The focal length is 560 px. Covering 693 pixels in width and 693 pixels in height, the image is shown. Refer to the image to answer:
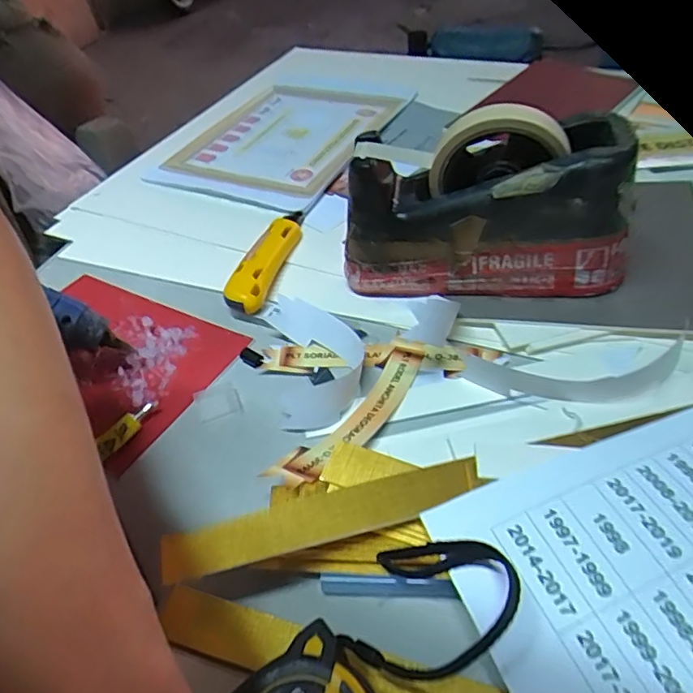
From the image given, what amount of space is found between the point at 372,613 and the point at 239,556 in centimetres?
7.5

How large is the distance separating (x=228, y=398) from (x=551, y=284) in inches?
9.79

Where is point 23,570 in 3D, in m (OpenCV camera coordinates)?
(-0.093, 0.064, 0.160)

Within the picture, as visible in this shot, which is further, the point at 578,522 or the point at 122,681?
the point at 578,522

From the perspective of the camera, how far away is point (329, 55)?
2.825ft

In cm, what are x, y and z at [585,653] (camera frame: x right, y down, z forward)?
(10.1, 12.9, 23.6)

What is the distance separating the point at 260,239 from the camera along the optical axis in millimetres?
503

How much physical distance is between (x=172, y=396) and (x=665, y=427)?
31.3 centimetres

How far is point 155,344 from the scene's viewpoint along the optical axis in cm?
44.3

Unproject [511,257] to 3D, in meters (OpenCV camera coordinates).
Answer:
(0.119, -0.064, 0.405)

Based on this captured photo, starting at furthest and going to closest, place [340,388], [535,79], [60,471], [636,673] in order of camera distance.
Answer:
[535,79] > [340,388] > [636,673] > [60,471]

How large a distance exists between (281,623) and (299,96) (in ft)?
2.181

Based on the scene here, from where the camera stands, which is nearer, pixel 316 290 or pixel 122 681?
pixel 122 681

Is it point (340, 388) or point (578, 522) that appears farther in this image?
point (340, 388)

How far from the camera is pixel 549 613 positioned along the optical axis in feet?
0.809

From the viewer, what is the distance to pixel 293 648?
230 mm

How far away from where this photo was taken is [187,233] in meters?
0.561

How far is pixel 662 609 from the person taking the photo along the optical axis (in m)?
0.244

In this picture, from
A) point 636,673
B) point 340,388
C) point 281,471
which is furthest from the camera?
point 340,388

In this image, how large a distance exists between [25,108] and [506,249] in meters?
1.781

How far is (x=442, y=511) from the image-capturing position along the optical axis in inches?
10.93

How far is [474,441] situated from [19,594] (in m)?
0.230

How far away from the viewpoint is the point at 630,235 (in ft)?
1.273
